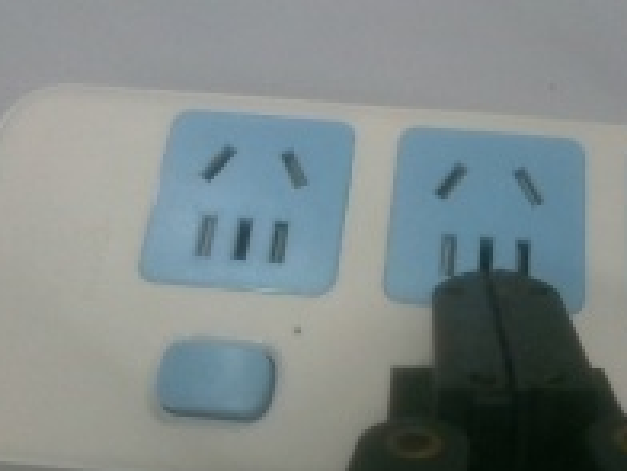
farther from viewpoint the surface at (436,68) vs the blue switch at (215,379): the surface at (436,68)
